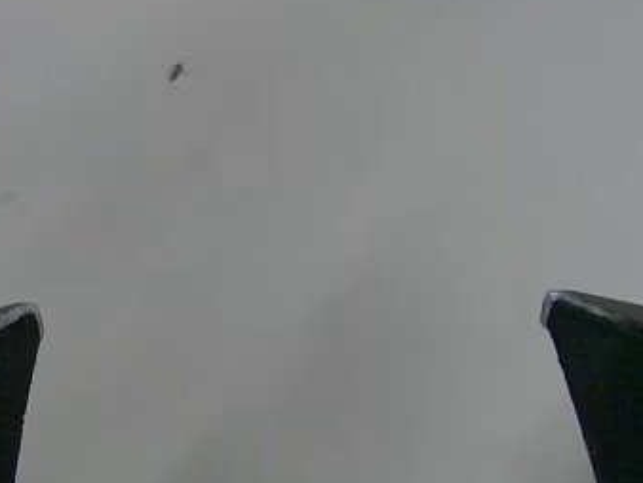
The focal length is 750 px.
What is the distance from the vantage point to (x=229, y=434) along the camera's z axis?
14.6cm

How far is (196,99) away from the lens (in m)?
0.206

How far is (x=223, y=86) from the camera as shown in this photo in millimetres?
208

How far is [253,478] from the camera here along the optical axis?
14.1cm

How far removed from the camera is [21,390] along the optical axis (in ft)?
0.295

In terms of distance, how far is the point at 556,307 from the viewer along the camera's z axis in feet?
0.344
